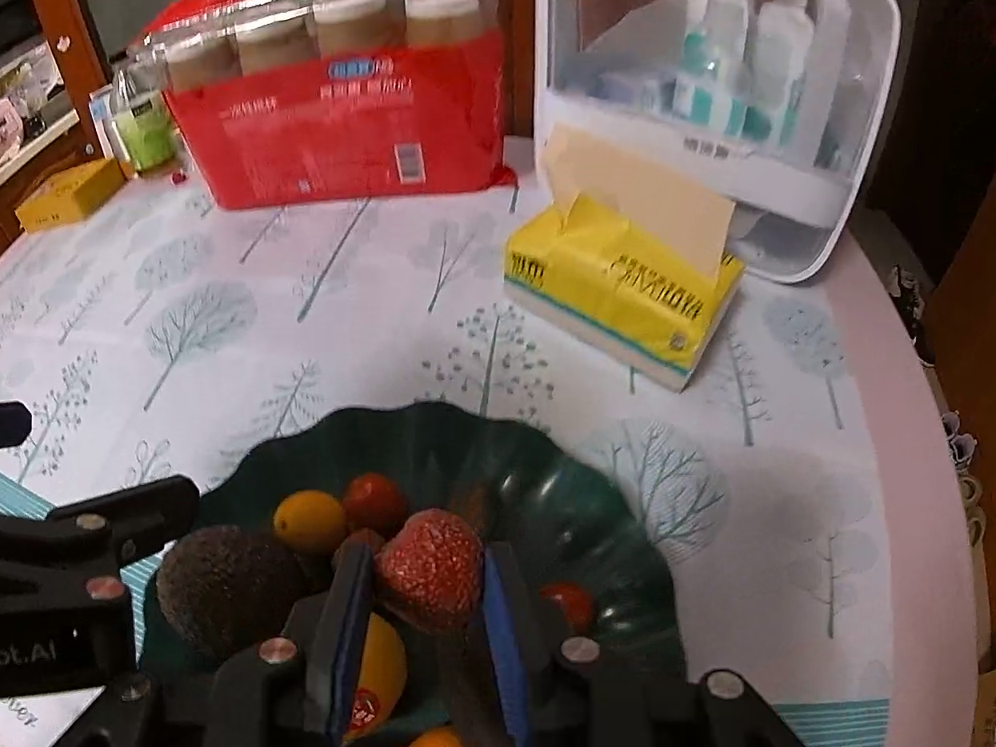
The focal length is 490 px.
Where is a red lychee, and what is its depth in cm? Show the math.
Pixel: (430, 571)
Edge pixels: (398, 614), (474, 529)
Apparent span = sqrt((474 - 398)^2 + (614 - 529)^2) = 114 px
Actual span ≈ 2.9 cm
Distance from the camera = focal length * actual span / apparent span = 490 * 2.9 / 114 = 12.5 cm
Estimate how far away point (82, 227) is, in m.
0.484
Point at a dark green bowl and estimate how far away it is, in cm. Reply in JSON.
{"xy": [616, 519], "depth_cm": 19.9}
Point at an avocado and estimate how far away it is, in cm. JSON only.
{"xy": [224, 590], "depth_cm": 16.4}
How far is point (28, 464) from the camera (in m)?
0.280
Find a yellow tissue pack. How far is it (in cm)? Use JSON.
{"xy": [625, 287], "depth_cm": 24.3}
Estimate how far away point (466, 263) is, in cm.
33.9
